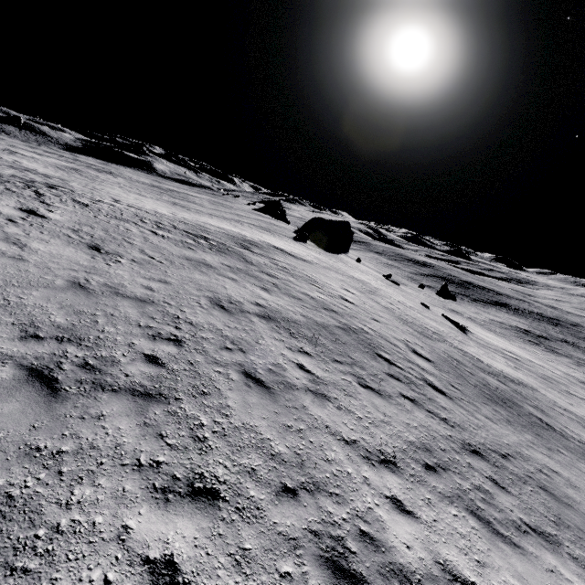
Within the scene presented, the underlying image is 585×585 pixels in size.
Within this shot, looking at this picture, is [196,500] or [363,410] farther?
[363,410]

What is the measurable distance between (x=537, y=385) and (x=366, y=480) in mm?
21202

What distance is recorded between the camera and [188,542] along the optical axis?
368cm

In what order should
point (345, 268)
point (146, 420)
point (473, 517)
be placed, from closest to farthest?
1. point (146, 420)
2. point (473, 517)
3. point (345, 268)

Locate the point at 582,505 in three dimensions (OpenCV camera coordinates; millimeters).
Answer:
(8589, 6289, 8656)

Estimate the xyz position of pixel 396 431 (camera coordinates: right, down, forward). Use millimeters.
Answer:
(2745, 3688, 7738)

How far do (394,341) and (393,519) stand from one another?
10.4m

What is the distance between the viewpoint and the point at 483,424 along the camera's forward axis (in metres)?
10.8

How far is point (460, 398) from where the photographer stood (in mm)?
12117

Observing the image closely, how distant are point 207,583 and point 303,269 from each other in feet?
66.2

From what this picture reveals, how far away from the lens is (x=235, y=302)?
37.7 feet

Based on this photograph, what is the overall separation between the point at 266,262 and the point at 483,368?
1494 cm

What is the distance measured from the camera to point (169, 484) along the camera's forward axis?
424 centimetres

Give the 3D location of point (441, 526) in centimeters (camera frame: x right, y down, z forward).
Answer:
(279, 439, 549)

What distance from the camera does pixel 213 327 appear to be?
8953 millimetres

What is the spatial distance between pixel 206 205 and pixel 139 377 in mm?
61189

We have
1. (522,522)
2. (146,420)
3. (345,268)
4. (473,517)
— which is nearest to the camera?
(146,420)

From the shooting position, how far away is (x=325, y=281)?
21.8 metres

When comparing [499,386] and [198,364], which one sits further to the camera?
[499,386]

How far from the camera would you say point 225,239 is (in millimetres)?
23203

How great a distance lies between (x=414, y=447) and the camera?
746 centimetres

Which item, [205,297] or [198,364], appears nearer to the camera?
[198,364]

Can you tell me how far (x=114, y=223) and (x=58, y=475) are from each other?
15870 millimetres
